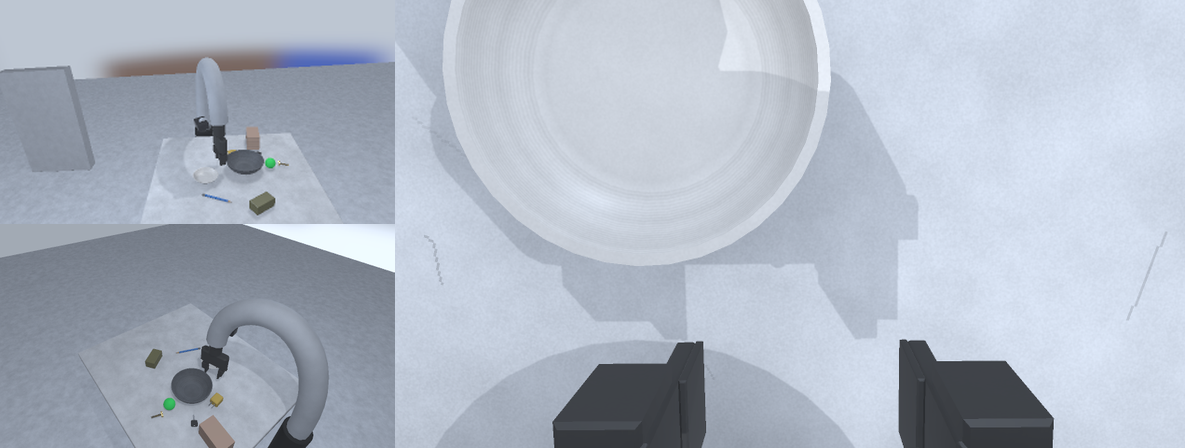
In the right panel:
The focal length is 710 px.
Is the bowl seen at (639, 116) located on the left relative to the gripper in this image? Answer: Yep
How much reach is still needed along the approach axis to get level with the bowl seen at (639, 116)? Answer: 2.9 centimeters
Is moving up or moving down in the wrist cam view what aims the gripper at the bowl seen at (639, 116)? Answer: Up
